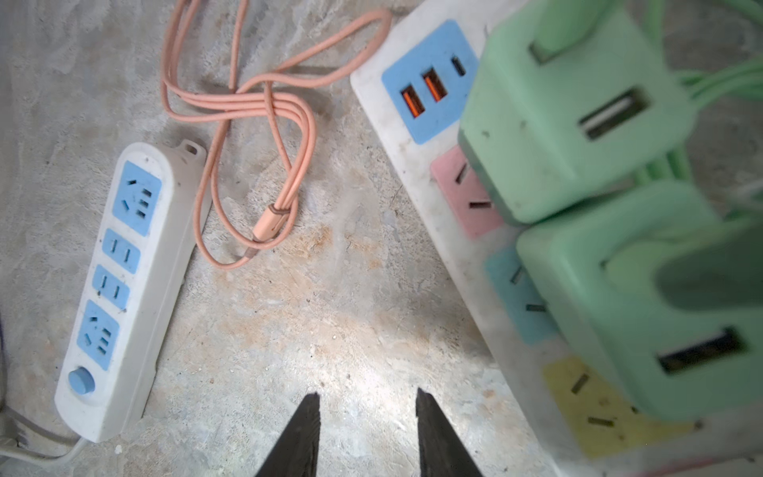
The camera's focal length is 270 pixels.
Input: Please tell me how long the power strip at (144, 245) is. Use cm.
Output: Approximately 19.3 centimetres.
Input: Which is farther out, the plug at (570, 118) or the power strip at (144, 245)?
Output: The power strip.
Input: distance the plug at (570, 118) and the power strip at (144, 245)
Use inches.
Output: Approximately 8.1 inches.
